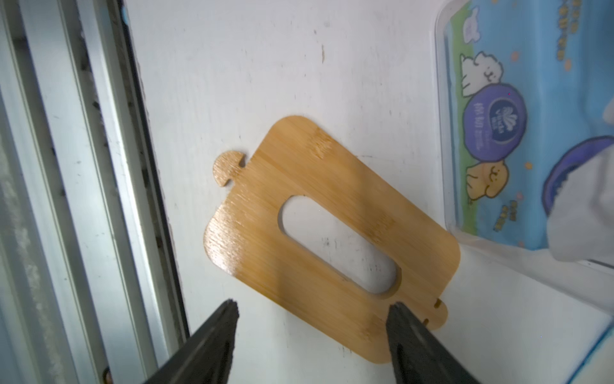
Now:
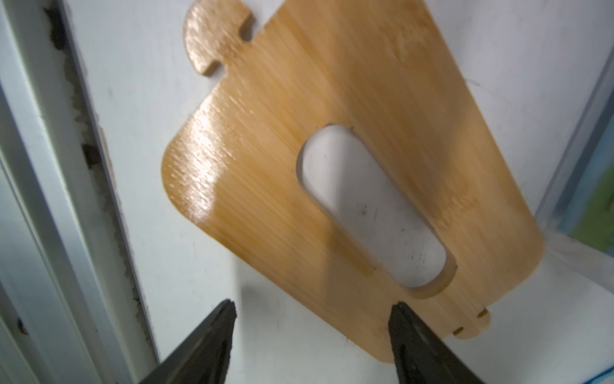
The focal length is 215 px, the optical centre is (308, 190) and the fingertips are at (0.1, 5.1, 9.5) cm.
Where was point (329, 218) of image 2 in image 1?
[306, 251]
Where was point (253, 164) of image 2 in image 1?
[253, 226]
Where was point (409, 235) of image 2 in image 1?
[363, 253]
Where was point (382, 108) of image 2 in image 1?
[318, 181]
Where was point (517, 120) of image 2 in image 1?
[402, 169]
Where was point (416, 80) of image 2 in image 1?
[332, 165]
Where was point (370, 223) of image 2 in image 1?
[333, 249]
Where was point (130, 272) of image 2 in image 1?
[181, 318]
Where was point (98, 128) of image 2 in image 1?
[168, 225]
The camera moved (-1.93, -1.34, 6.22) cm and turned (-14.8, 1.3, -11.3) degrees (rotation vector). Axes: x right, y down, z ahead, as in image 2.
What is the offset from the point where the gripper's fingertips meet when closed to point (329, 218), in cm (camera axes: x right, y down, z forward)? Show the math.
Same point in image 1: (306, 251)
Lens distortion: small
Corrected for the turn = (306, 251) rotated by (14.8, -1.3, 11.3) degrees = (295, 192)
Disparity in x = 295 − 329 = -34 px
Pixels from centre = 295 − 308 = -13 px
Depth = (focal length × move right − pixels from centre × move ahead) / disparity = (215 × (-1.93) − (-13) × 6.22) / (-34) = (-414.95 − (-80.86)) / (-34) = -334.09 / (-34) = 9.8 cm
Right of the camera = (x − centre x) × depth / focal length = (329 − 308) × 9.8 / 215 = 1.0 cm
Down from the camera = (y − centre y) × depth / focal length = (218 − 190) × 9.8 / 215 = 1.3 cm
Offset = (right, down, depth) − fingertips = (1.0, 1.3, 9.8) − (0.1, 5.1, 9.5) = (0.9, -3.8, 0.3) cm
Would the fingertips close on that exact spot? no
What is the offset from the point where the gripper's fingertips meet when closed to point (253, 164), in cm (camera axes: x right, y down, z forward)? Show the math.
Same point in image 1: (253, 226)
Lens distortion: small
Corrected for the turn = (253, 226) rotated by (14.8, -1.3, 11.3) degrees = (247, 158)
Disparity in x = 247 − 253 = -6 px, too small to triangulate
Depth by eye ≈ 8.3 cm
Right of the camera = (x − centre x) × depth / focal length = (253 − 308) × 8.3 / 215 = -2.1 cm
Down from the camera = (y − centre y) × depth / focal length = (164 − 190) × 8.3 / 215 = -1.0 cm
Offset = (right, down, depth) − fingertips = (-2.1, -1.0, 8.3) − (0.1, 5.1, 9.5) = (-2.2, -6.1, -1.2) cm
Would the fingertips close on that exact spot? no
